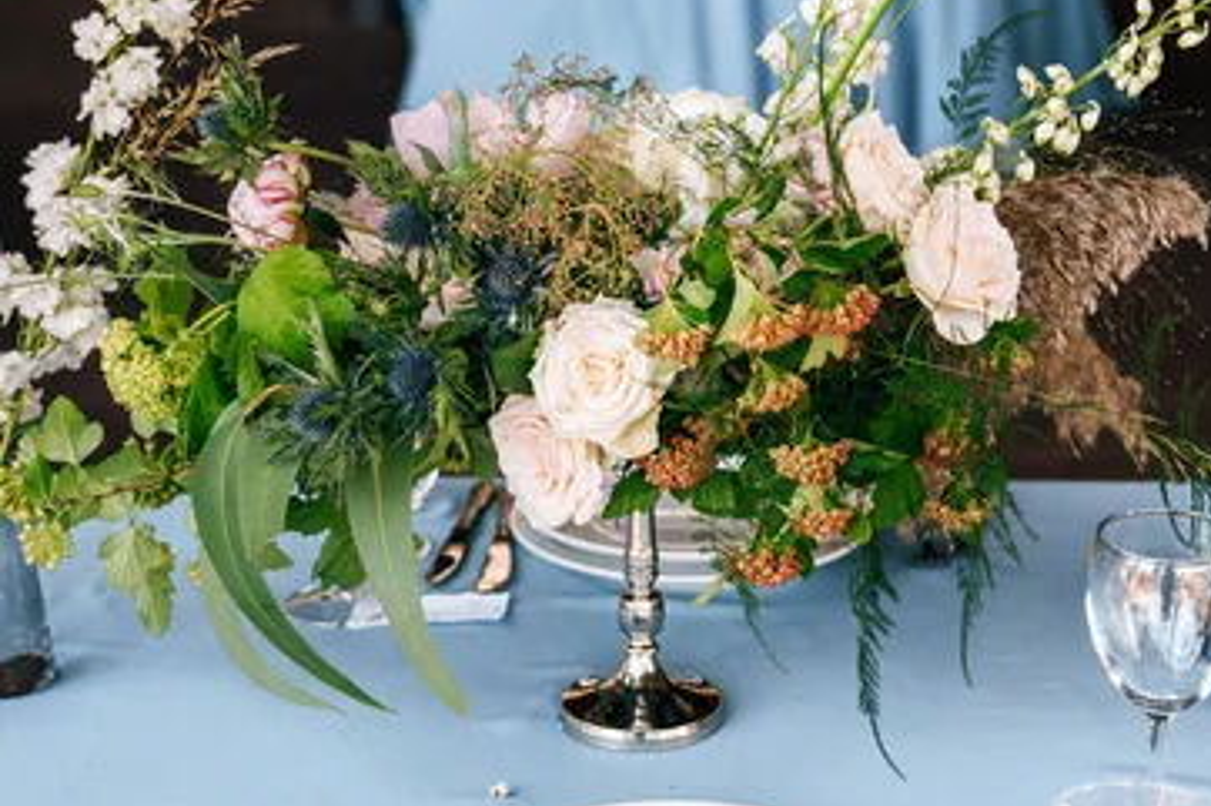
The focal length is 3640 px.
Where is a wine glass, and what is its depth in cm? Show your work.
Position in the image: (1169, 607)
Opposite edges: (1152, 760), (1169, 506)
Span in the image = √((1169 - 1152)² + (760 - 506)²) = 255 px
Actual span ≈ 14.6 cm
Depth = focal length · actual span / span in the image = 3640 · 14.6 / 255 = 208.4 cm
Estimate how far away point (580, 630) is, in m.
2.41
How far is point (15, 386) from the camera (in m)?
2.20
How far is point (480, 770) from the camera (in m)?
2.20
